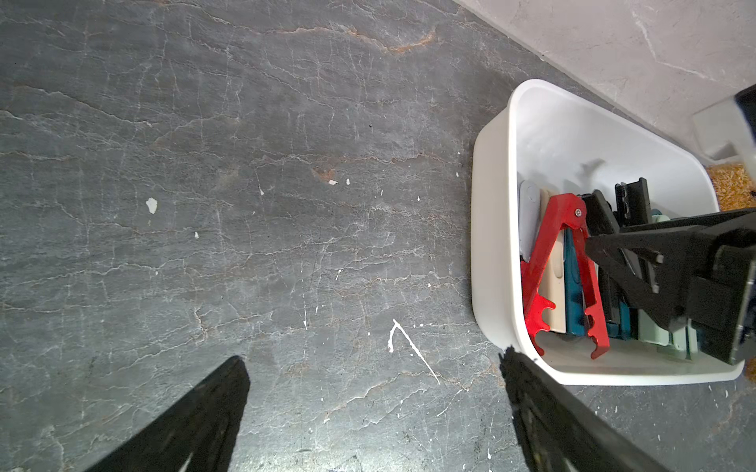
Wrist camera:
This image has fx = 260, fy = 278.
To center on the white storage box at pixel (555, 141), the arm must translate right.
The gripper's remaining advance to be level with the white storage box is 10.5 inches.
